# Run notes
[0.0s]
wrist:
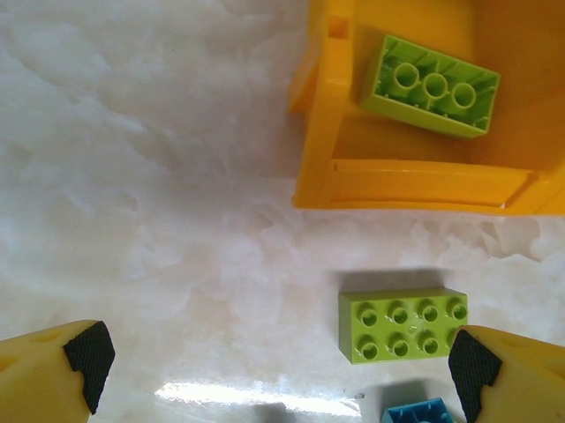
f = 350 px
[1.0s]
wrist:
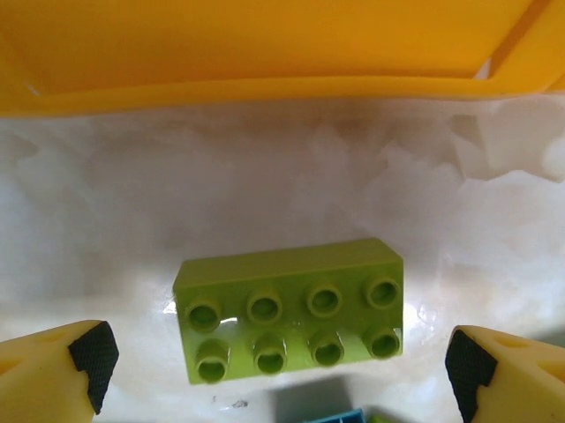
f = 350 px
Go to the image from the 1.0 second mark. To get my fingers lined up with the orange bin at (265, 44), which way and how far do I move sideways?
Around 3 mm left.
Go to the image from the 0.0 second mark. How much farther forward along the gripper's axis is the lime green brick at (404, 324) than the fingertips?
Close to 59 mm.
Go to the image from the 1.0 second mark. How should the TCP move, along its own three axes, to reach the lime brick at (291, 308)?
The move is 3 mm right, 6 mm up and 6 mm forward.
